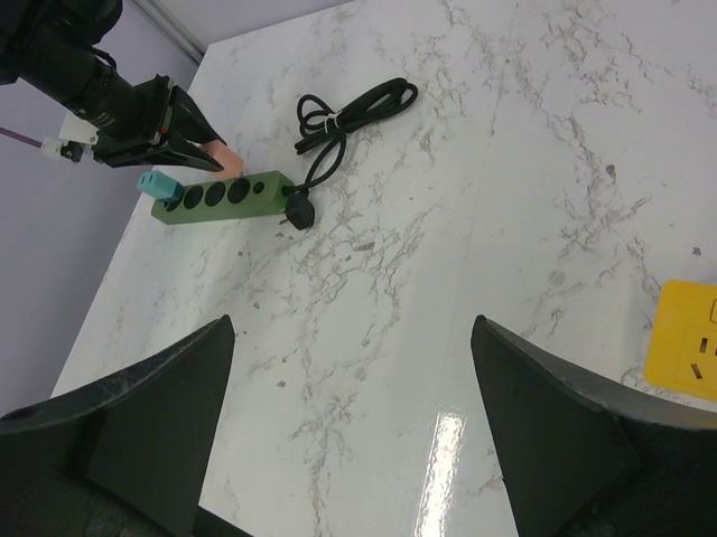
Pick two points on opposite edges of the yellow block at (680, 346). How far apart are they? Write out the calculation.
Physical size ≈ 5.9 cm
Edges: (680, 281), (680, 393)
Apparent size = 393 - 281 = 112 px
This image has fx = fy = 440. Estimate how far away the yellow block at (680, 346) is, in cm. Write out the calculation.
Distance from the camera = focal length × physical size / apparent size = 440 × 5.9 / 112 = 23.2 cm
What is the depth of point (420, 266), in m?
0.43
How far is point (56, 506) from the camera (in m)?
0.06
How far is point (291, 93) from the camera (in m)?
0.64
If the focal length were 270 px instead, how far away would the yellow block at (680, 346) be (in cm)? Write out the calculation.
Distance from the camera = focal length × physical size / apparent size = 270 × 5.9 / 112 = 14.2 cm
